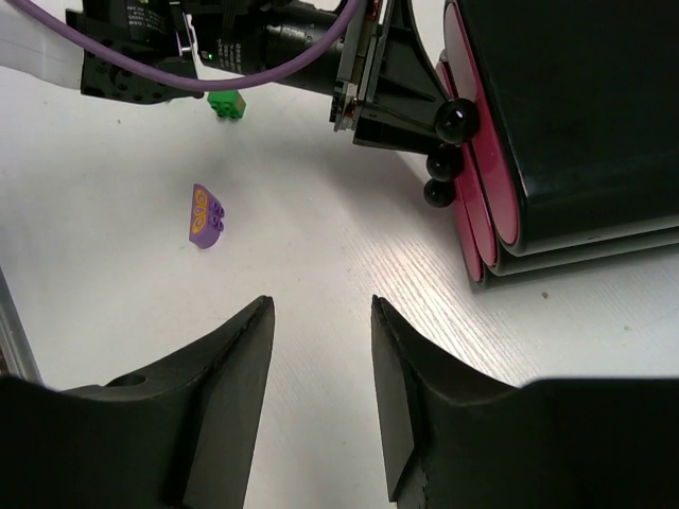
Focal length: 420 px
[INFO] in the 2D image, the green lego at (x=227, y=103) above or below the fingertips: above
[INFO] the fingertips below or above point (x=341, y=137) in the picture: below
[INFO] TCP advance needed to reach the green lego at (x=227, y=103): 34.9 cm
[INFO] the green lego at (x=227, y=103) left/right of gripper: left
